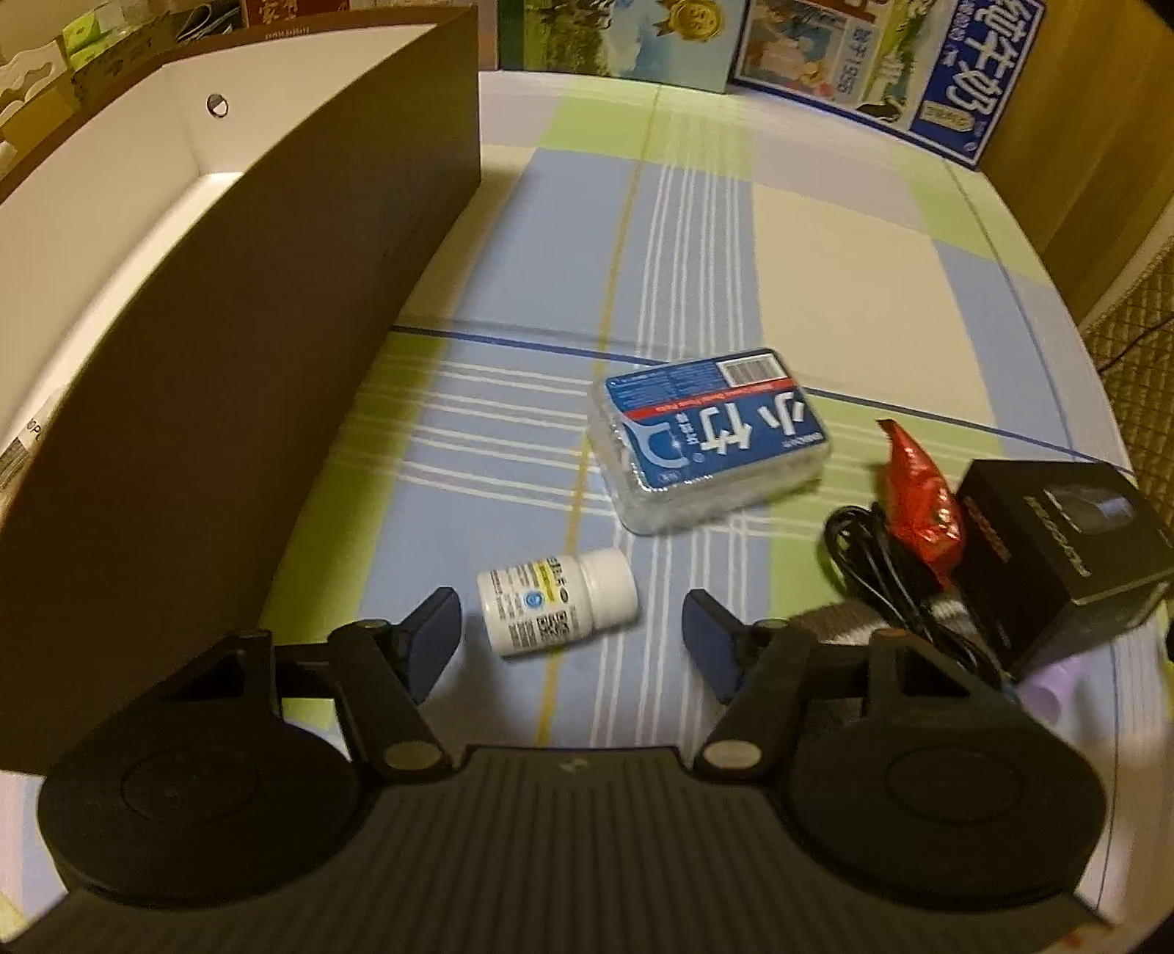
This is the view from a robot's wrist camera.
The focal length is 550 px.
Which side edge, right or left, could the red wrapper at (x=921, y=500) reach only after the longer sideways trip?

left

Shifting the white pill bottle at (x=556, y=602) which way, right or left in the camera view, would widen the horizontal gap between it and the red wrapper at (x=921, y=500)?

left

